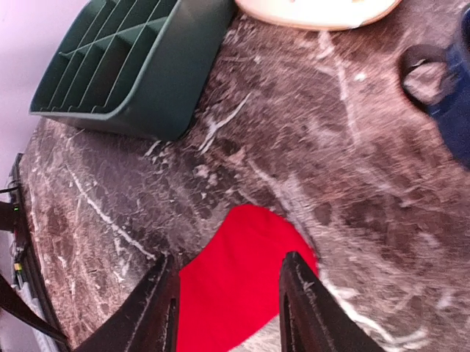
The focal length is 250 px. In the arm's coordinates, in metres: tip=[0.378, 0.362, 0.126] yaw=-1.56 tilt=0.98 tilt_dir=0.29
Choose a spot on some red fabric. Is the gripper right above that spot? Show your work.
Red fabric: at (229, 296)
Where the gripper would land: (286, 259)
Error right in the image ~ -0.045 m
Error up in the image ~ -0.029 m
Image right, in the arm's axes = (cos(yaw), sin(yaw)) = (cos(-1.56), sin(-1.56)) = (0.011, -1.000)
Image up, in the arm's axes = (-sin(yaw), cos(yaw)) = (1.000, 0.011)
Move = error right * image right + error up * image up = -0.045 * (0.011, -1.000) + (-0.029) * (1.000, 0.011) = (-0.029, 0.045) m
New position = tip + move = (0.378, 0.362) + (-0.029, 0.045) = (0.349, 0.407) m
Length of the move = sqrt((-0.029)**2 + 0.045**2) = 0.054 m
Lined up (within 0.02 m)? 0.054 >= 0.02, so no
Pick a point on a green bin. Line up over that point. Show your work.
Green bin: at (128, 71)
Where the gripper would land: (286, 259)
Error right in the image ~ -0.128 m
Error up in the image ~ 0.171 m
Image right, in the arm's axes = (cos(yaw), sin(yaw)) = (cos(-1.56), sin(-1.56)) = (0.011, -1.000)
Image up, in the arm's axes = (-sin(yaw), cos(yaw)) = (1.000, 0.011)
Move = error right * image right + error up * image up = -0.128 * (0.011, -1.000) + 0.171 * (1.000, 0.011) = (0.170, 0.130) m
New position = tip + move = (0.378, 0.362) + (0.170, 0.130) = (0.548, 0.492) m
Length of the move = sqrt(0.170**2 + 0.130**2) = 0.214 m
Lined up already (within 0.02 m)? 0.214 >= 0.02, so no
